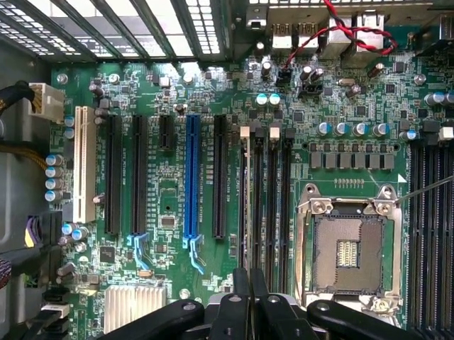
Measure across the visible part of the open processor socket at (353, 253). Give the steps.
Actual size ≈ 7.7 cm
Edge pixels: (296, 253), (401, 254)
Size in pixels = sqrt((401 - 296)^2 + (254 - 253)^2) = 105 px
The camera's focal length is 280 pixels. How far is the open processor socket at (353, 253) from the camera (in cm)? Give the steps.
Distance = focal length * actual size / size in pixels = 280 * 7.7 / 105 = 20.5 cm
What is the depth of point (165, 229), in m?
0.215
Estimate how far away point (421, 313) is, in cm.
20.3
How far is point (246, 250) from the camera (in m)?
0.209
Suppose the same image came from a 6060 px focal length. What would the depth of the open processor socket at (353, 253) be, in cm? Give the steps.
Distance = focal length * actual size / size in pixels = 6060 * 7.7 / 105 = 444.4 cm
